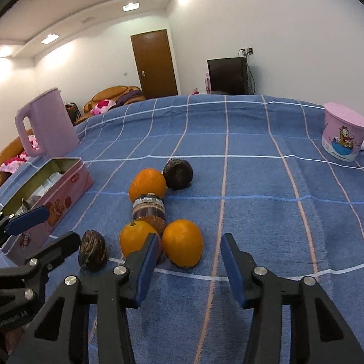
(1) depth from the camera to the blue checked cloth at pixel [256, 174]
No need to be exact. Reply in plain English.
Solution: Its depth is about 21 centimeters.
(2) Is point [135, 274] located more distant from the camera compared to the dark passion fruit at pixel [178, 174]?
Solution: no
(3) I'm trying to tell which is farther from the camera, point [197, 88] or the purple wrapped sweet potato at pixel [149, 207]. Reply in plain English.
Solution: Probably point [197, 88].
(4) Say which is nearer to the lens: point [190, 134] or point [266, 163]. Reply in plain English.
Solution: Going with point [266, 163].
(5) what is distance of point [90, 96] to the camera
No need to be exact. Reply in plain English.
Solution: It's about 344 centimeters away.
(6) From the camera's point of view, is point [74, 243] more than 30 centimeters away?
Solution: no
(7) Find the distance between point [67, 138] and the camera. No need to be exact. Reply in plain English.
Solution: Point [67, 138] sits about 44 centimeters away.
